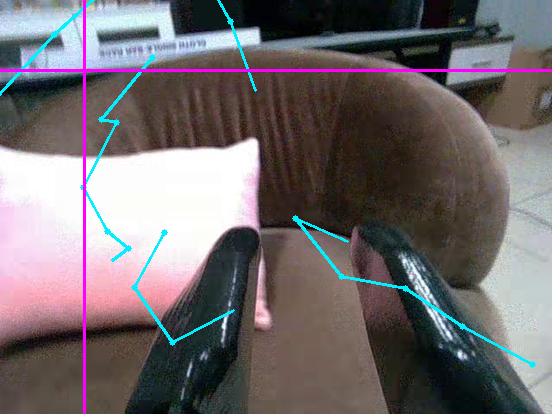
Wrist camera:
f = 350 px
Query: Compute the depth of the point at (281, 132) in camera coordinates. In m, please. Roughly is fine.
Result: ~0.71 m
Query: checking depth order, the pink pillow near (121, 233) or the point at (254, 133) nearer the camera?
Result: The pink pillow near (121, 233)
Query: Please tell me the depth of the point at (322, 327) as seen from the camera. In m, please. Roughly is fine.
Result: ~0.47 m
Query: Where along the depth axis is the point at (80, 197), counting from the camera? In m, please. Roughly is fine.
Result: ~0.47 m
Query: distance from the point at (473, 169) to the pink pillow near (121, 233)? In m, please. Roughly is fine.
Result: ~0.49 m
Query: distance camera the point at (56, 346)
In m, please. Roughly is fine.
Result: ~0.48 m
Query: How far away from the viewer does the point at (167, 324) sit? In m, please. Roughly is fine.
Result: ~0.06 m
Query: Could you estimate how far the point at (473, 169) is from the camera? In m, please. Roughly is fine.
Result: ~0.51 m
